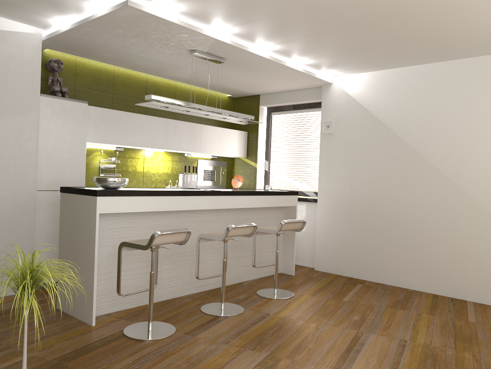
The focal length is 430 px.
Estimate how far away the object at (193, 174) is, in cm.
652.3
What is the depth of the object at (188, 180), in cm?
650.5
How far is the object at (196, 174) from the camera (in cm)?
656.1
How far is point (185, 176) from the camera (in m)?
6.39
